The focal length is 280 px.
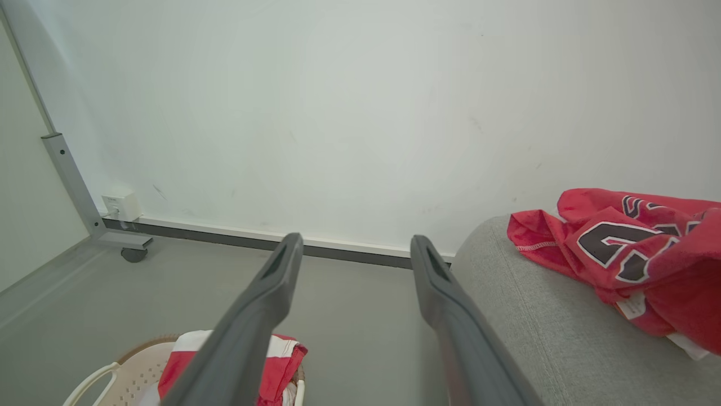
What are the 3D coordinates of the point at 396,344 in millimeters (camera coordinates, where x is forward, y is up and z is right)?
(611, -268, 85)

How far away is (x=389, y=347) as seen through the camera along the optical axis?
0.606m

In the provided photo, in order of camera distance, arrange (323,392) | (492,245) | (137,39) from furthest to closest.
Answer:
(137,39), (323,392), (492,245)

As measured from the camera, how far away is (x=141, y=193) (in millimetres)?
873

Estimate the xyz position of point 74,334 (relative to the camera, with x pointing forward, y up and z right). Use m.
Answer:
(0.605, -0.257, -0.664)

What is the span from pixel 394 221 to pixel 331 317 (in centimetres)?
29.8

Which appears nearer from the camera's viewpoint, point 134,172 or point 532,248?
point 532,248

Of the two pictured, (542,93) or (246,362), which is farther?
(542,93)

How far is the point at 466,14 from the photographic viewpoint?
1.642 feet

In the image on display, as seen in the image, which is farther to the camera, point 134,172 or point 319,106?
point 134,172

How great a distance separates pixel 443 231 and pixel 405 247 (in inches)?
4.48

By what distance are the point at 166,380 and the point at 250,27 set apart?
69.1cm

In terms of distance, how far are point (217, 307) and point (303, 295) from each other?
0.714ft

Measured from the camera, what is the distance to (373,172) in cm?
69.3

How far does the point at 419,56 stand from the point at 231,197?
2.044 feet

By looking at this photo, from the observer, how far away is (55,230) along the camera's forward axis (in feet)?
2.284

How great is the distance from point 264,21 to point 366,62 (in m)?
0.233

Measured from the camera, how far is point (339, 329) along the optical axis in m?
0.645

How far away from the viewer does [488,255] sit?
38.7 centimetres

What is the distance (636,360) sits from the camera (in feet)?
0.679

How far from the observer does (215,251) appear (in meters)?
0.879

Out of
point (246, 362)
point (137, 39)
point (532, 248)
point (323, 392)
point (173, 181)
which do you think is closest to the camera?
point (246, 362)

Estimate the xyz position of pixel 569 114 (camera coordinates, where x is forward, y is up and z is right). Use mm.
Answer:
(547, 227, 434)
